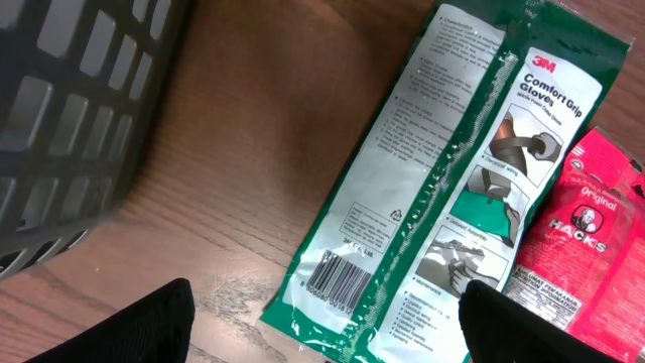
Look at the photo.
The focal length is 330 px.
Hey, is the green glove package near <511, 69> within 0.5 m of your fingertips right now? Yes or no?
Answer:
yes
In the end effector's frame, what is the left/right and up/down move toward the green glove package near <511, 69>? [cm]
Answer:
Shift 13 cm right and 4 cm up.
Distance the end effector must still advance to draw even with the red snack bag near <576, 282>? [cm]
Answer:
Roughly 9 cm.
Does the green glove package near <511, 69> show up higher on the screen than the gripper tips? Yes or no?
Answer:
Yes.
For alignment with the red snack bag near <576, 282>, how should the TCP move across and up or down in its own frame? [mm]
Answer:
Move 164 mm right and 78 mm down.
